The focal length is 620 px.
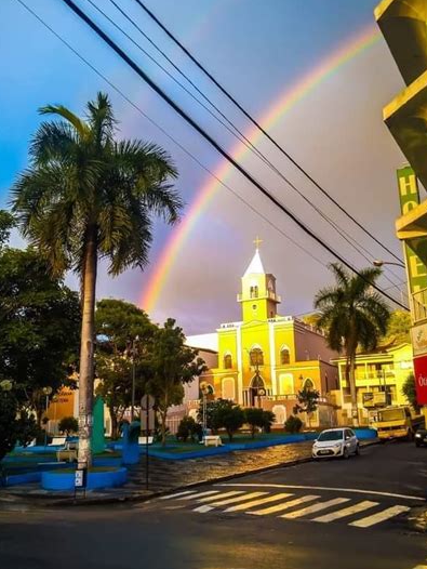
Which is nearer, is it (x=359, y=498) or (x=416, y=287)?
(x=359, y=498)

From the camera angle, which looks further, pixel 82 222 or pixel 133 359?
pixel 133 359

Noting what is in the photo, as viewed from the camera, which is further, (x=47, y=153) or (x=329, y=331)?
(x=329, y=331)

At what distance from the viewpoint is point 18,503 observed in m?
18.2

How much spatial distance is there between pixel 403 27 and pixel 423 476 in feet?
50.8

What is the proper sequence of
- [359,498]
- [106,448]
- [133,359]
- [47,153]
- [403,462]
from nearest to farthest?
1. [359,498]
2. [47,153]
3. [403,462]
4. [106,448]
5. [133,359]

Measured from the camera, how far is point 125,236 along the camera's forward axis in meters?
21.8

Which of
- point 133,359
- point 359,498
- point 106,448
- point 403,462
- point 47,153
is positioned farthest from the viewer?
point 133,359

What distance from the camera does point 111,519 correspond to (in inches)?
544

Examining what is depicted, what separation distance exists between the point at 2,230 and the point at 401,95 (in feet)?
62.2

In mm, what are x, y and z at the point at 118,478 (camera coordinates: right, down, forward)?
(-3298, 6721, 21628)

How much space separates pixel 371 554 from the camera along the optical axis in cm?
993

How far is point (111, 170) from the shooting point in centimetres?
2188

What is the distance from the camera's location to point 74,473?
69.5 feet

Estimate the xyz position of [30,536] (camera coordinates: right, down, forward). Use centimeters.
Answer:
(-325, 447, 1114)

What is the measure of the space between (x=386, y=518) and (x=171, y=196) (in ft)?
44.0

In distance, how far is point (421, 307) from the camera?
65.0 feet

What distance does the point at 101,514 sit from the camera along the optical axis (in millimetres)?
15191

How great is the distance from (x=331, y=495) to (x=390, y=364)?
65184mm

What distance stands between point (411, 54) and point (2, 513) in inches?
751

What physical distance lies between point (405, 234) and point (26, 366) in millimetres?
17801

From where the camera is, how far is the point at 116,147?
22.4m

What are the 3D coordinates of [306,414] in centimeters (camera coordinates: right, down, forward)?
(1051, 1472, 7037)
